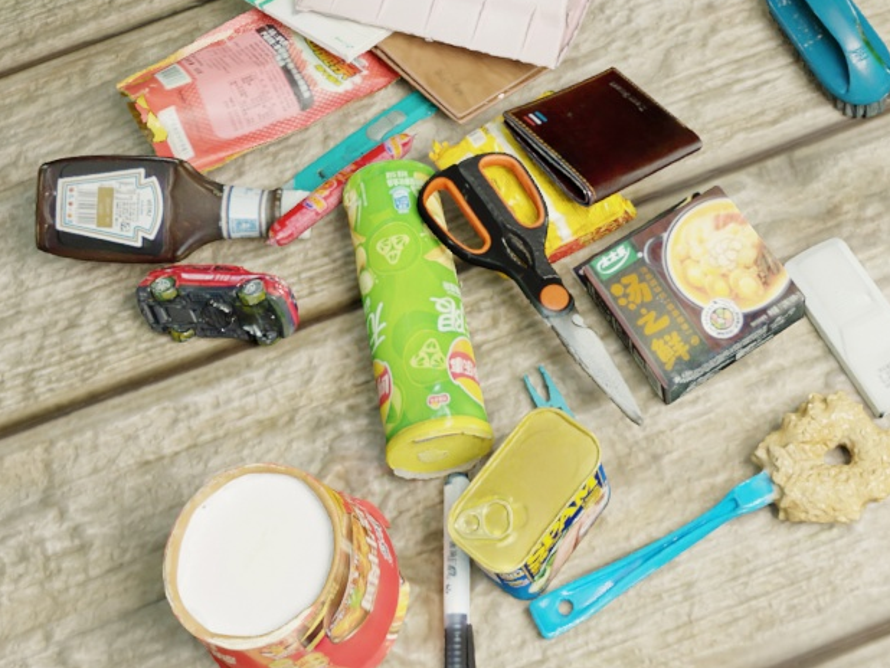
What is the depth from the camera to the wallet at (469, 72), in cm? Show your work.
Edges: (380, 41), (534, 78)
Actual size across the line of sight ≈ 12.4 cm
Apparent size = √((534 − 380)² + (78 − 41)²) = 158 px
Focal length ≈ 1320 px
Distance from the camera = focal length × actual size / apparent size = 1320 × 12.4 / 158 = 103.6 cm
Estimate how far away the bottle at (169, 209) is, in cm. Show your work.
Edges: (36, 199), (300, 199)
Actual size across the line of sight ≈ 19.4 cm
Apparent size = 300 − 36 = 264 px
Distance from the camera = focal length × actual size / apparent size = 1320 × 19.4 / 264 = 97.0 cm
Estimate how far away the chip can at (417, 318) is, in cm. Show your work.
Edges: (391, 159), (443, 475)
Actual size across the line of sight ≈ 21.9 cm
Apparent size = √((443 − 391)² + (475 − 159)²) = 320 px
Distance from the camera = focal length × actual size / apparent size = 1320 × 21.9 / 320 = 90.3 cm
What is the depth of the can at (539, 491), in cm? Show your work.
Edges: (589, 430), (480, 569)
Actual size across the line of sight ≈ 10.9 cm
Apparent size = √((589 − 480)² + (569 − 430)²) = 177 px
Distance from the camera = focal length × actual size / apparent size = 1320 × 10.9 / 177 = 81.3 cm
